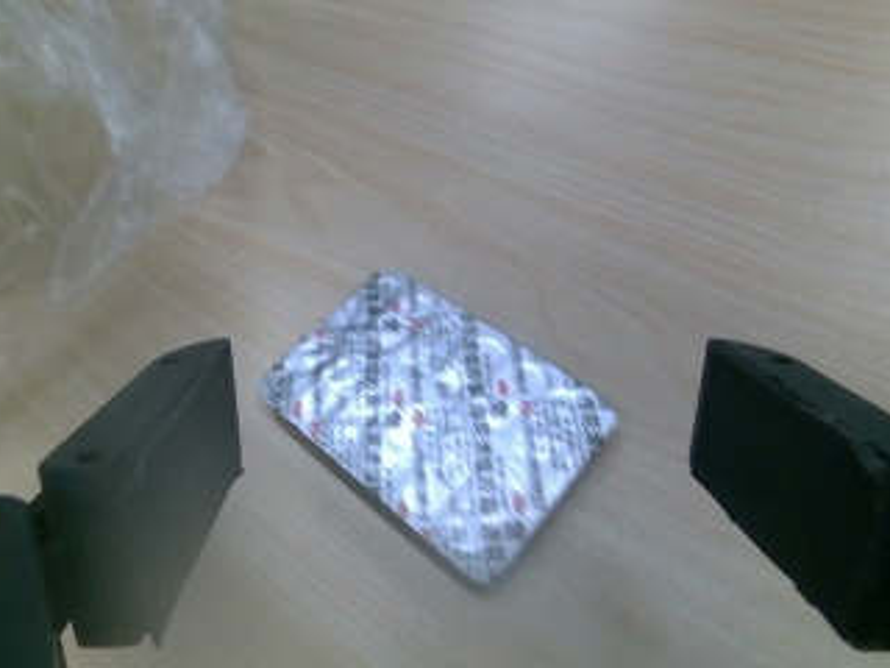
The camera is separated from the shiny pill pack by 6.4 inches.
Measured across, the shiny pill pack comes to 2.4 inches.
